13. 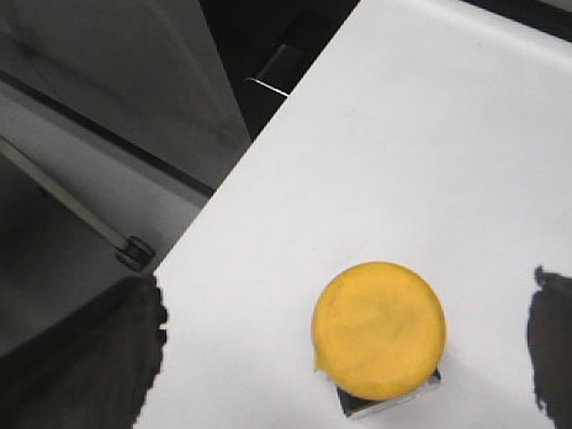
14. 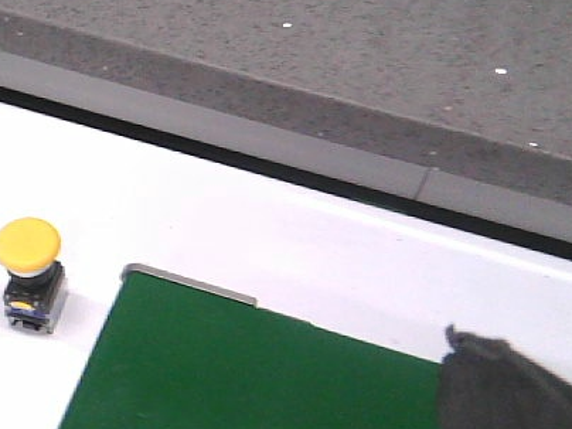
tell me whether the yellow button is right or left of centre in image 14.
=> left
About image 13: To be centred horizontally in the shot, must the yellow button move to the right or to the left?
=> left
